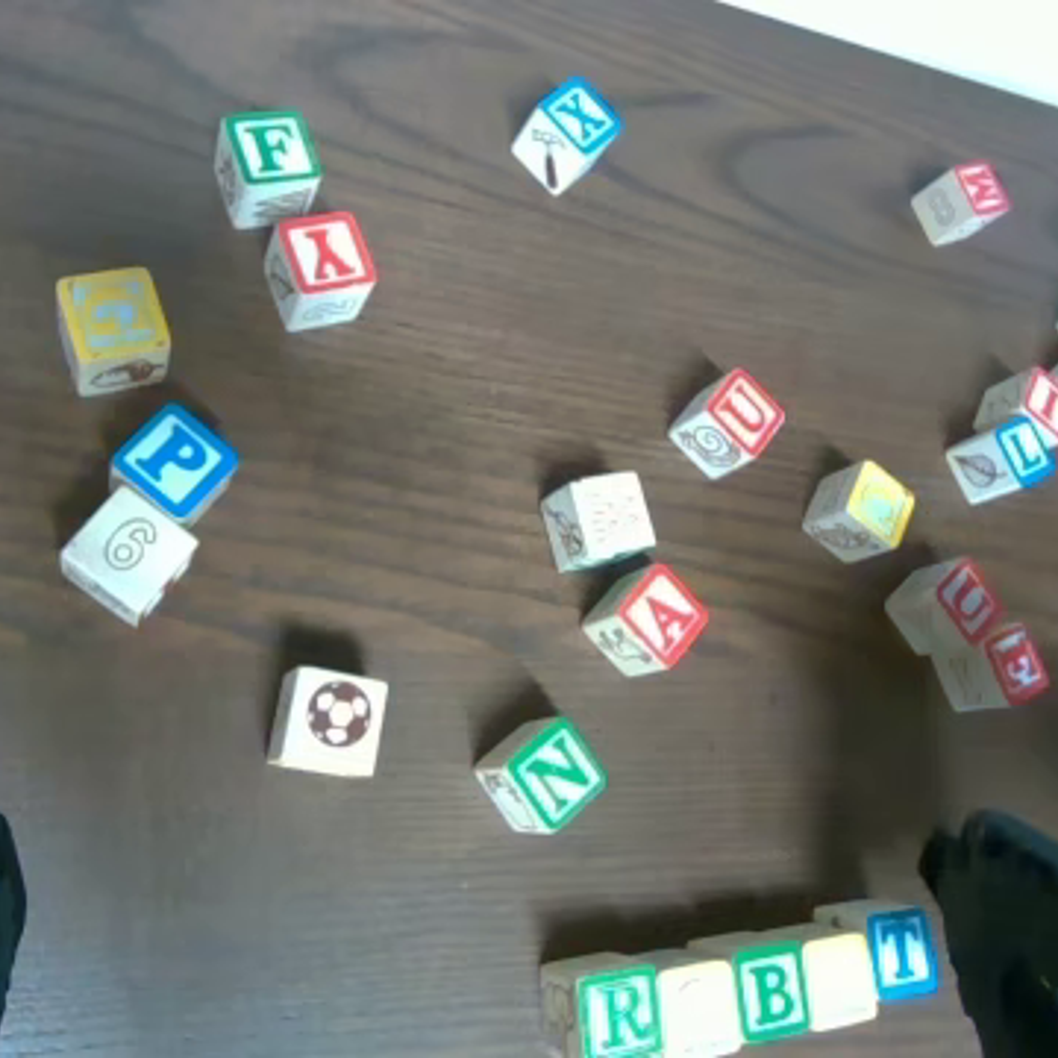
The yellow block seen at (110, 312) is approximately 3.1 centimeters in width.
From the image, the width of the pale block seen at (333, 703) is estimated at 3.4 centimeters.
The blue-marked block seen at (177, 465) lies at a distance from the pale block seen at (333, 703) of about 9.1 centimeters.
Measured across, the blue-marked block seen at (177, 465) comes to 3.2 centimeters.
